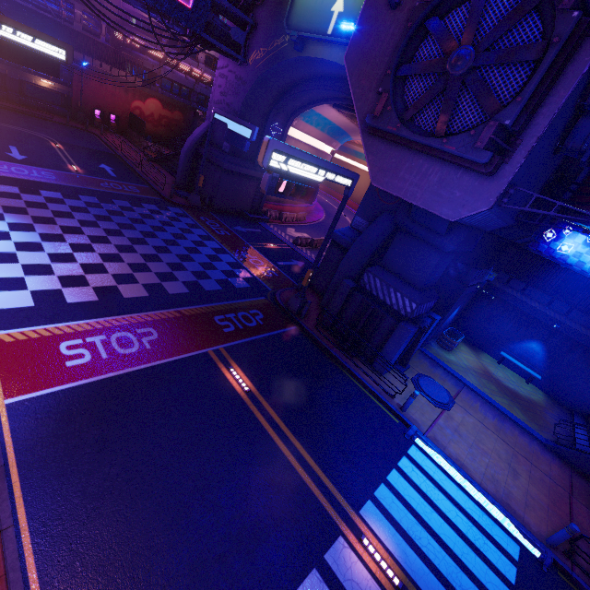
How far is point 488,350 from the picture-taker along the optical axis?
20.5 m

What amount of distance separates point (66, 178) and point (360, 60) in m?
19.7

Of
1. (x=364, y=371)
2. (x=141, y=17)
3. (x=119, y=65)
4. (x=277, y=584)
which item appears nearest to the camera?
(x=277, y=584)

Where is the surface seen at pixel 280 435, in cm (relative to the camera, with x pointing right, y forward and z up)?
(-44, 908, -433)

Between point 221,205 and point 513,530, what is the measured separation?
2603cm

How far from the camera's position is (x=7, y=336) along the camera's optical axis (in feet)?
27.7

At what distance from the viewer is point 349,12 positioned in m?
15.3

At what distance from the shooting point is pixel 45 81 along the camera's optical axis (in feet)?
101

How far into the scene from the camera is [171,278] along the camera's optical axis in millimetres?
14141

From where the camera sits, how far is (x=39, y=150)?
864 inches

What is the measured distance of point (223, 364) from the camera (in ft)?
35.1

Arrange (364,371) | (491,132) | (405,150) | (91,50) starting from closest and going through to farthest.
(491,132), (405,150), (364,371), (91,50)

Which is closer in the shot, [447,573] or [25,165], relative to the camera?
[447,573]

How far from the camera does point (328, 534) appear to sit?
23.7 feet

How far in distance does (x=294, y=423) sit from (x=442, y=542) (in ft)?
16.7

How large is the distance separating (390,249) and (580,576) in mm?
12090

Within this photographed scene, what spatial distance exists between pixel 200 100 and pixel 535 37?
45668 millimetres

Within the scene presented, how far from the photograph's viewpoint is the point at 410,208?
40.9 ft

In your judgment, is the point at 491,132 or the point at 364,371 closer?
the point at 491,132

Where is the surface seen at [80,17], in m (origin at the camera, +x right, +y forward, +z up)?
(-21.25, 29.25, 27.56)

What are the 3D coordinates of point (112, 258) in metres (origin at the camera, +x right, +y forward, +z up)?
(-8.47, 13.72, 1.69)

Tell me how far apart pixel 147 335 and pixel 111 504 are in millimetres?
5455
